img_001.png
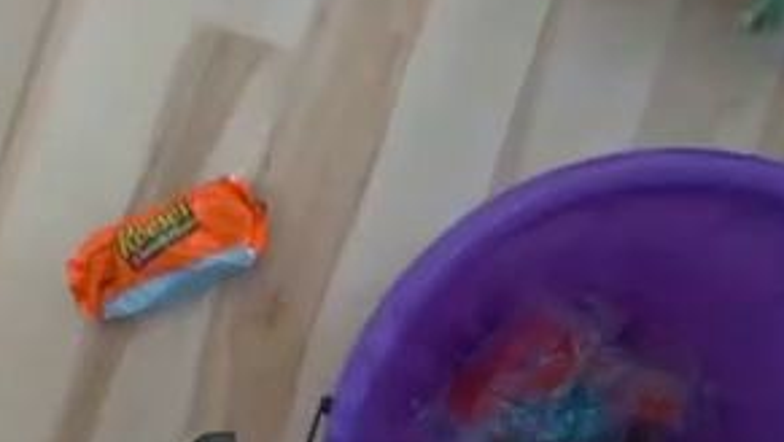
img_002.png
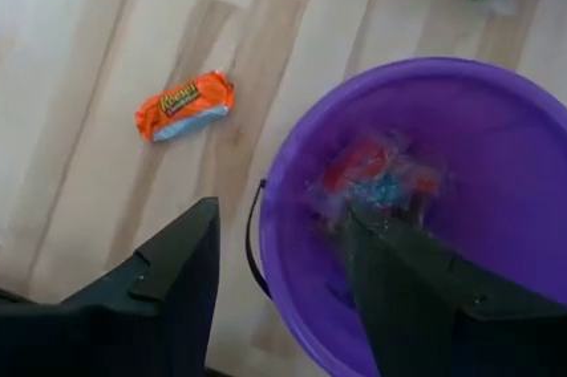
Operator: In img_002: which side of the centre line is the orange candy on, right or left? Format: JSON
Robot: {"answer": "left"}
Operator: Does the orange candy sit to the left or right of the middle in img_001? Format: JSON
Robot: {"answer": "left"}
